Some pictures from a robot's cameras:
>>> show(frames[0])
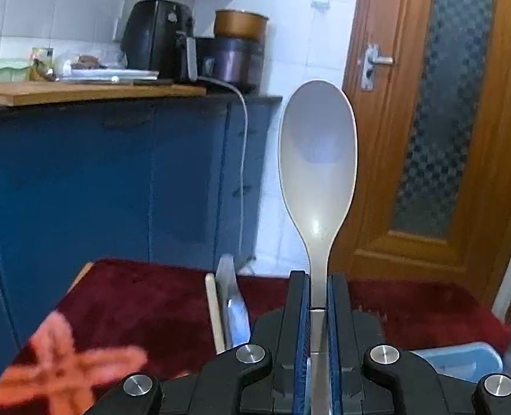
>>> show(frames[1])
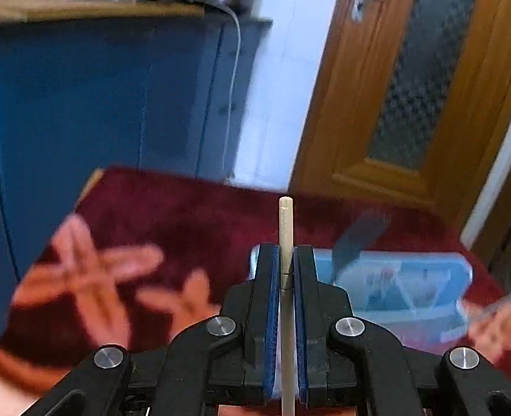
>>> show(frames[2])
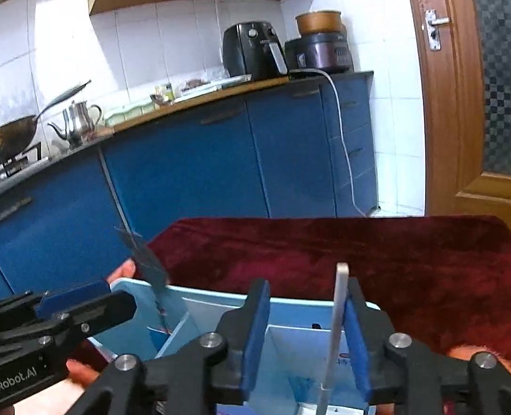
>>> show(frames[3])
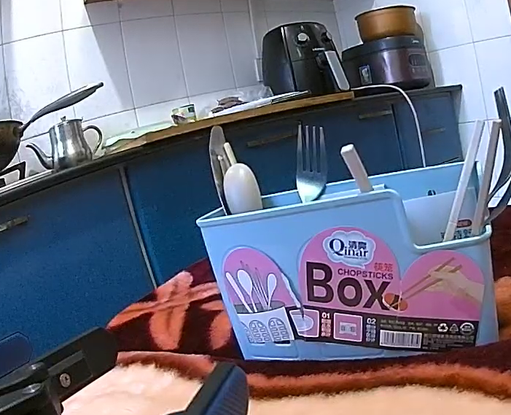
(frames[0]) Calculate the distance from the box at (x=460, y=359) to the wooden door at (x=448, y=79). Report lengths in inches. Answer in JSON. {"value_in": 50}
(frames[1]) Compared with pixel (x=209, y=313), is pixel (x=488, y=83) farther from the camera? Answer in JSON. {"value": true}
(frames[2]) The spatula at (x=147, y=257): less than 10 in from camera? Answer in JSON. {"value": true}
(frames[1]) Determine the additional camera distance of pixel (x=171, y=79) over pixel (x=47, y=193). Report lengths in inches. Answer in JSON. {"value_in": 11}
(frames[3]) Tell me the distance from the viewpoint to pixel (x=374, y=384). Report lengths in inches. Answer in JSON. {"value_in": 9}
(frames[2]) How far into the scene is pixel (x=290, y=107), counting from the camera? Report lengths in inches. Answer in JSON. {"value_in": 39}
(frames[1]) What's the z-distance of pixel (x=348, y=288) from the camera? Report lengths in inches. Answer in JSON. {"value_in": 11}
